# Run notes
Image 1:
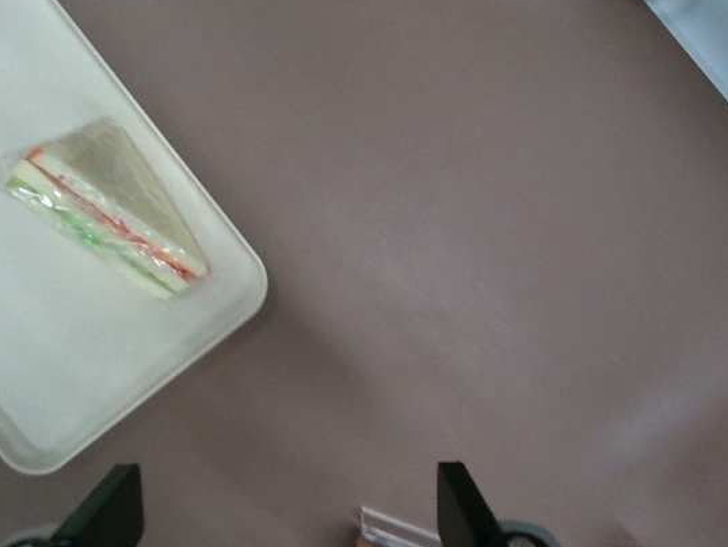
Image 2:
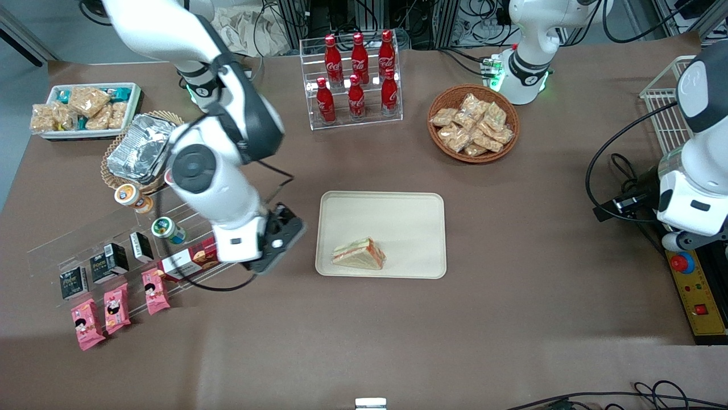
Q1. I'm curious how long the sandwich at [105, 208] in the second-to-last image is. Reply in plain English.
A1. The overall length of the sandwich at [105, 208] in the second-to-last image works out to 14.5 cm.

